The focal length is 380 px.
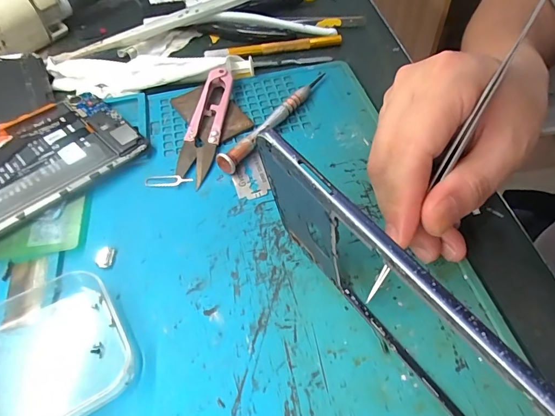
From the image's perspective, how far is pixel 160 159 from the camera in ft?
0.81

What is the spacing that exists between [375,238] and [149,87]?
0.784ft

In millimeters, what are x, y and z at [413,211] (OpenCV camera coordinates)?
(59, 2, 161)

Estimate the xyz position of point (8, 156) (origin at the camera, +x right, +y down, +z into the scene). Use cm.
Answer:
(-16.3, -3.1, 23.3)

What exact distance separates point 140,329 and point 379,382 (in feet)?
0.37

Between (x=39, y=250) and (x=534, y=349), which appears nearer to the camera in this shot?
(x=534, y=349)

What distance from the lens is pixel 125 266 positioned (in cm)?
20.3

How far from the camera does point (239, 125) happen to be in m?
0.26

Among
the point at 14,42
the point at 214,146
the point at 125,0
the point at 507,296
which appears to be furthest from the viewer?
the point at 125,0

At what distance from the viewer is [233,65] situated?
11.23 inches

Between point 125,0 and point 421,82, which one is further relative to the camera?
point 125,0

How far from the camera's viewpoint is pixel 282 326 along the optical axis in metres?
0.18

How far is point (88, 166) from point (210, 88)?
10.2cm

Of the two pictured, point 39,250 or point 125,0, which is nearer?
point 39,250

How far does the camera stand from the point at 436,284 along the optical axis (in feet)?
0.32

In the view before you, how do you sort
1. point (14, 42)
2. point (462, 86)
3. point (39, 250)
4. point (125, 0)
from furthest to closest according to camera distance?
point (125, 0) > point (14, 42) > point (39, 250) > point (462, 86)

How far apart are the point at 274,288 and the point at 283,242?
0.03 meters

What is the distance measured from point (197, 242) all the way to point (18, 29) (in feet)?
0.82

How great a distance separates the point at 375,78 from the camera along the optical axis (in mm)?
296

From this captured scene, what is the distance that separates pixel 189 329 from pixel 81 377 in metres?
0.05

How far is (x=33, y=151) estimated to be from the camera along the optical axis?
236mm

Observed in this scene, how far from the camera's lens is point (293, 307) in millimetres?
184

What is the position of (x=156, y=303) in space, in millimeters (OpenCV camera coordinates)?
(-60, 48, 189)
